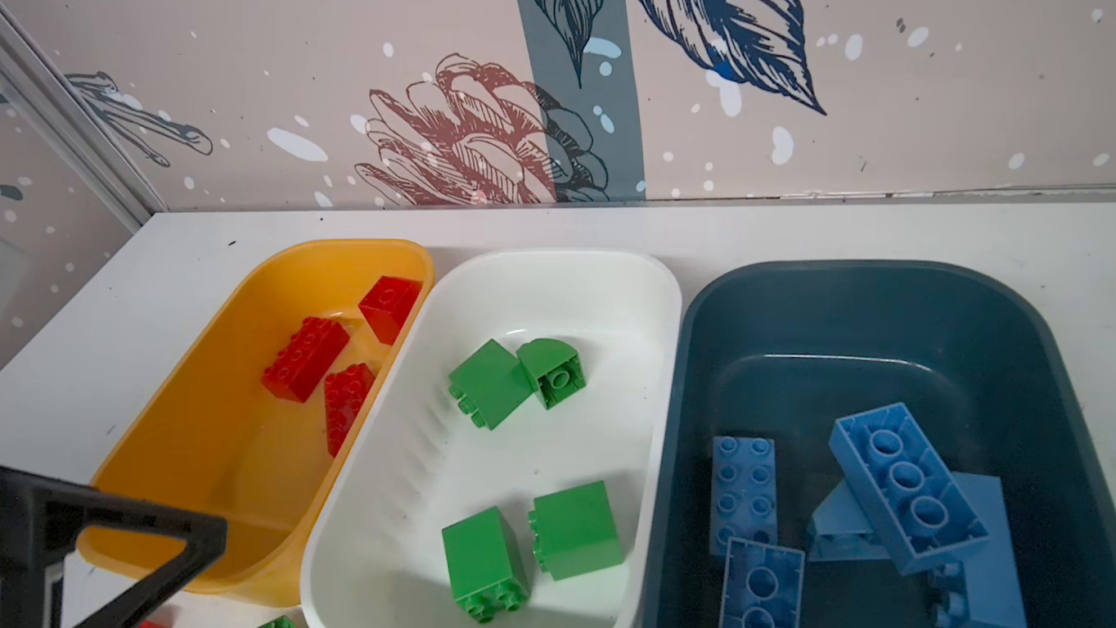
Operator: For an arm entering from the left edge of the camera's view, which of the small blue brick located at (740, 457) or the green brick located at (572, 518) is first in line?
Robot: the green brick
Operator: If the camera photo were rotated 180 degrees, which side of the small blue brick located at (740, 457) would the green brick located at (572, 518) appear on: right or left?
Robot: right
